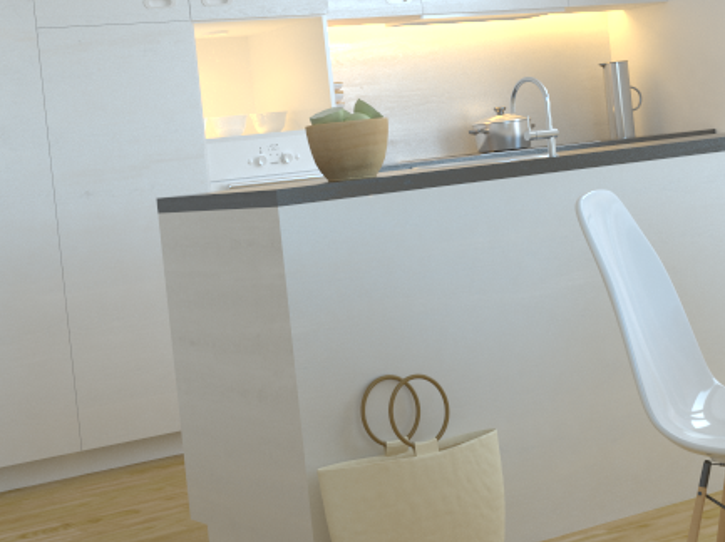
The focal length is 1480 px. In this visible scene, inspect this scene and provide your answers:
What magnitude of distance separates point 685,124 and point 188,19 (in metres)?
2.68

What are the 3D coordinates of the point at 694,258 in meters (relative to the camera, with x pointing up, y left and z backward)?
(0.04, -0.89, -4.12)

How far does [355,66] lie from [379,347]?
305 cm

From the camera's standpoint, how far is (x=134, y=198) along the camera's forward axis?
514 cm

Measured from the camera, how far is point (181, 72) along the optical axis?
5.24 meters

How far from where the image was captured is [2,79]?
4.85 meters

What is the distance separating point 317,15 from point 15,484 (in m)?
2.06

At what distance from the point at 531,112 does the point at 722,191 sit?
9.26 ft

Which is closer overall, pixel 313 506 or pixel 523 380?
pixel 313 506

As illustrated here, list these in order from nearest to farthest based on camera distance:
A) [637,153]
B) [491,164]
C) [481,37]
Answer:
[491,164] < [637,153] < [481,37]

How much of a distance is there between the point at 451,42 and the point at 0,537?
131 inches

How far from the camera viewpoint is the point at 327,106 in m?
5.65

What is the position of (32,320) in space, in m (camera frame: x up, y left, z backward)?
(-0.17, 1.11, -4.92)

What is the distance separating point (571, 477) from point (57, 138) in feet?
7.03

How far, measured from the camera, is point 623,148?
406cm

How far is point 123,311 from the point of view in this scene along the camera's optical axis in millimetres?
5115

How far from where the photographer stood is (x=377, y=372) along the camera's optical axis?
11.6 ft

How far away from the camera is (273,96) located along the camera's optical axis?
5956 millimetres

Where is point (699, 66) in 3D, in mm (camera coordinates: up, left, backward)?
(926, -1502, -6798)

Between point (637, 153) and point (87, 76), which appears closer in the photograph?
point (637, 153)

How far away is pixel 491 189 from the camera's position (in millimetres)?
3715

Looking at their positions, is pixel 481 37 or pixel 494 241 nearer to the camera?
pixel 494 241

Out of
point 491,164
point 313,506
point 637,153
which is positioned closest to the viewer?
point 313,506
